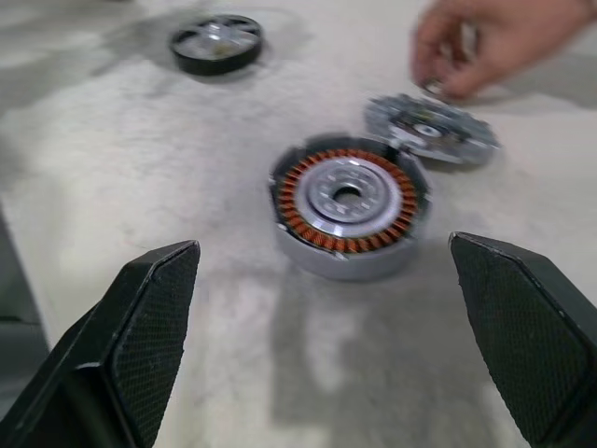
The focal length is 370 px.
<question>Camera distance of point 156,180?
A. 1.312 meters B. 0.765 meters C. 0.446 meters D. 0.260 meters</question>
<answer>D</answer>
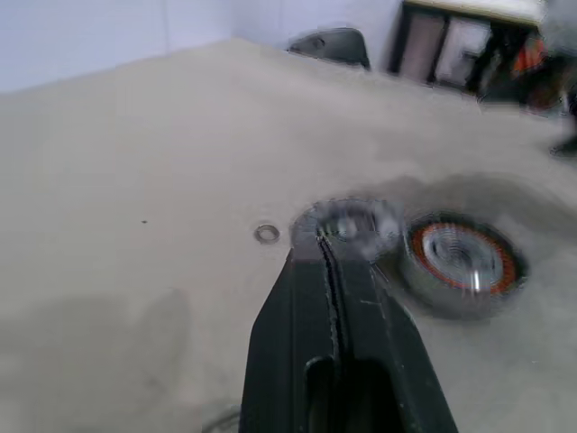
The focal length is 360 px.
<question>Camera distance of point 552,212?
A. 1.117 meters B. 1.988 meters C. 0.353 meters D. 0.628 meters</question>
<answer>C</answer>
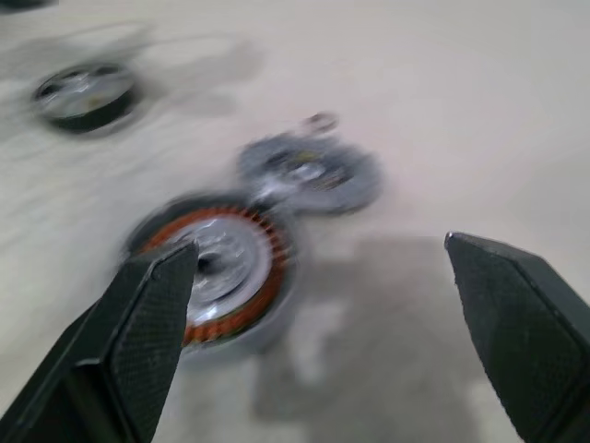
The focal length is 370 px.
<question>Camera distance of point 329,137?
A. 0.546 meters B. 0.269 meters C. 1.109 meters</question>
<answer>B</answer>
